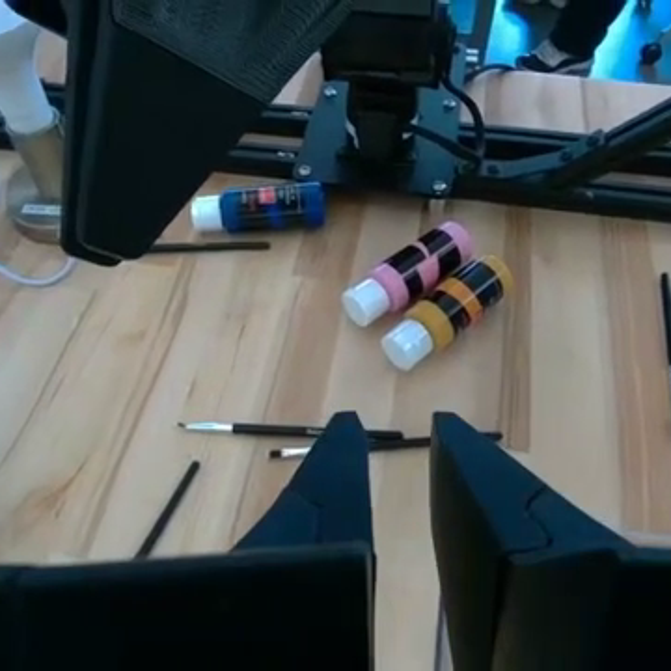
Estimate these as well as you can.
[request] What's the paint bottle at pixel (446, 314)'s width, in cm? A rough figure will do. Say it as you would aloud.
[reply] three centimetres
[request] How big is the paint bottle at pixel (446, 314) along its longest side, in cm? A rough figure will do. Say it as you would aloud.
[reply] ten centimetres
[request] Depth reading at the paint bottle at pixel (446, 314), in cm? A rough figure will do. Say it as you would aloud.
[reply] thirty-nine centimetres
